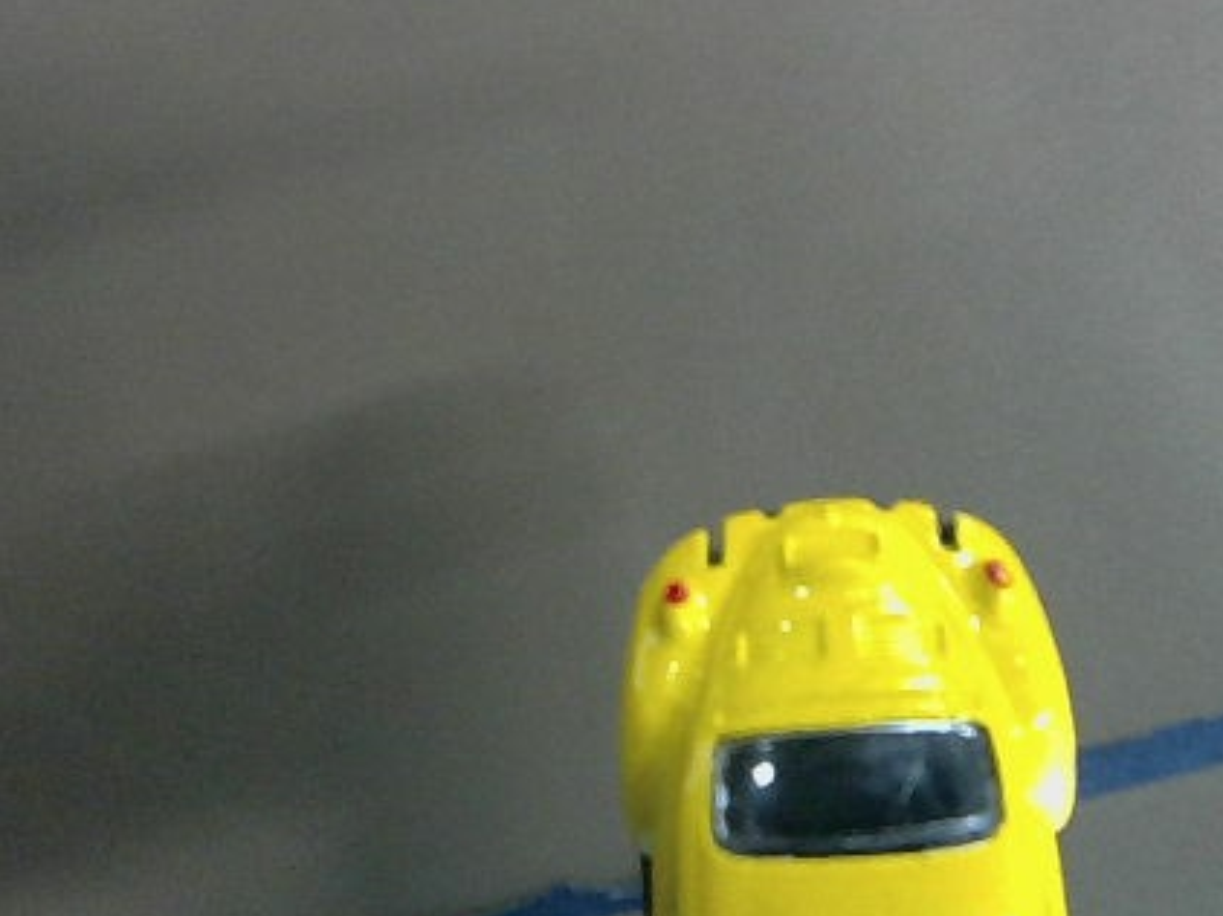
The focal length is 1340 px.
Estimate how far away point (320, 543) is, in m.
0.248
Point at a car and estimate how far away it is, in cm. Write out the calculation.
Location: (847, 740)
Opposite edges: (624, 763), (1073, 769)
Size in the image = sqrt((1073 - 624)**2 + (769 - 763)**2) = 449 px
Actual size ~ 4.5 cm
Depth = focal length * actual size / size in the image = 1340 * 4.5 / 449 = 13.4 cm
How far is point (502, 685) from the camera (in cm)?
24.8
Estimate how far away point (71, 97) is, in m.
0.245
